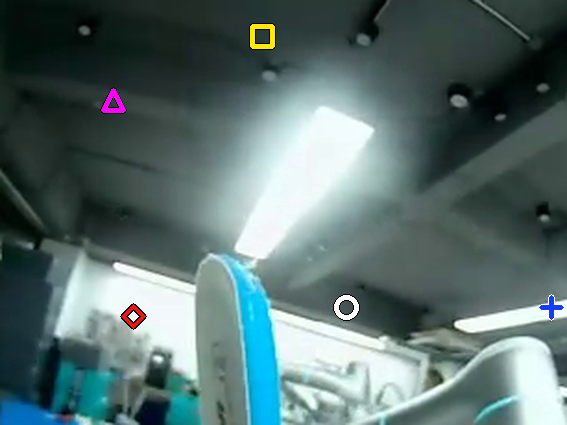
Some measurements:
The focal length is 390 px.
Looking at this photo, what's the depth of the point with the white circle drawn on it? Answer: 4.46 metres.
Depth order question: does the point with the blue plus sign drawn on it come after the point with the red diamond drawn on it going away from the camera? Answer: No.
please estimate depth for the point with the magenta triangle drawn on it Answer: 2.67 metres.
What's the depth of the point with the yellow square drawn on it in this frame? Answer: 2.05 metres.
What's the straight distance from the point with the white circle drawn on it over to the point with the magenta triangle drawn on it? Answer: 3.33 metres.
